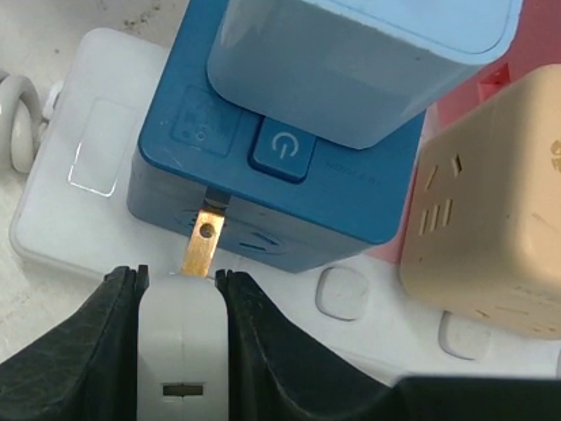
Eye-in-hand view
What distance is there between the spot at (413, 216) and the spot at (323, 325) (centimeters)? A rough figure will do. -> 4 centimeters
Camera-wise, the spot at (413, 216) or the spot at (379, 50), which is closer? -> the spot at (379, 50)
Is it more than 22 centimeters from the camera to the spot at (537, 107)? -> no
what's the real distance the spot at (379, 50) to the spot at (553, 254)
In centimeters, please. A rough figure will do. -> 7 centimeters
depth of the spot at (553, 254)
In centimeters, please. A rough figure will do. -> 14 centimeters
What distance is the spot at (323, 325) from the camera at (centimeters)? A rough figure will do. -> 18 centimeters
